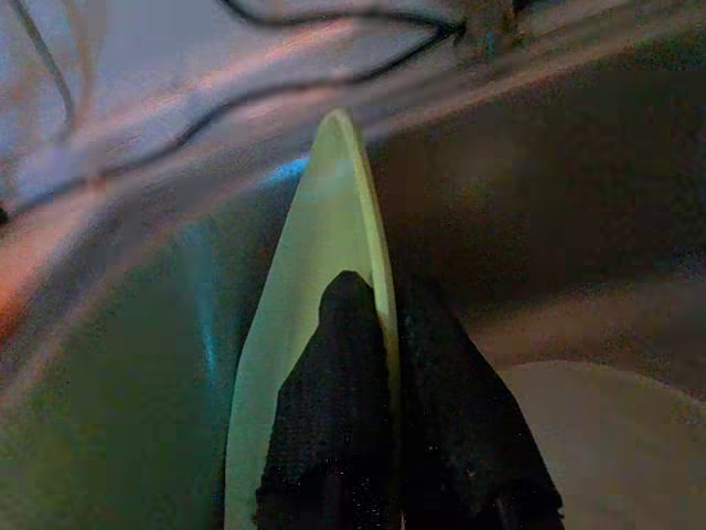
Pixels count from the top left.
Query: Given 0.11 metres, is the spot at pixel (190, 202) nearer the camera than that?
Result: nope
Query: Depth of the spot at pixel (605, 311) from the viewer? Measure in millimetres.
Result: 294 millimetres
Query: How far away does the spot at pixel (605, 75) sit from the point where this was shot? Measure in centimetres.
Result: 21.9 centimetres
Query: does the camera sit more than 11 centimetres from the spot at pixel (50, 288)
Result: yep
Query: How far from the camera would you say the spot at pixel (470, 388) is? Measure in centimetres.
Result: 6.4 centimetres
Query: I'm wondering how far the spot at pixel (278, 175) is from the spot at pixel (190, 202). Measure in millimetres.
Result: 54 millimetres
